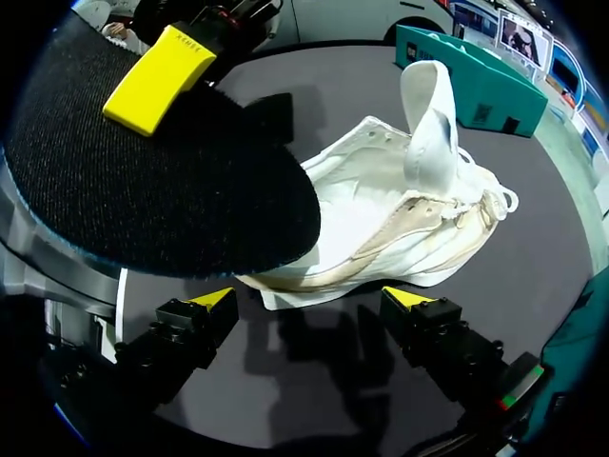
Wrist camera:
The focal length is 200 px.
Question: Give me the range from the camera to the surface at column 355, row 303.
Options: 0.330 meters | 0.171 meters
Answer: 0.171 meters

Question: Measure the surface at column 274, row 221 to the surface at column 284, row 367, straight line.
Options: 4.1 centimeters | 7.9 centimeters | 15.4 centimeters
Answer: 15.4 centimeters

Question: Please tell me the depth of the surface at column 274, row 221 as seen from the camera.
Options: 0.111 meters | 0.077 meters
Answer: 0.077 meters

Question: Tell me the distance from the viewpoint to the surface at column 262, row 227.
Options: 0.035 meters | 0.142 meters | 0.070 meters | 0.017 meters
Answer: 0.070 meters

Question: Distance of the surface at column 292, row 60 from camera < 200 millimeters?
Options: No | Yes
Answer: No

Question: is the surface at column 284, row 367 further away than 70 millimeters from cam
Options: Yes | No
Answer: Yes

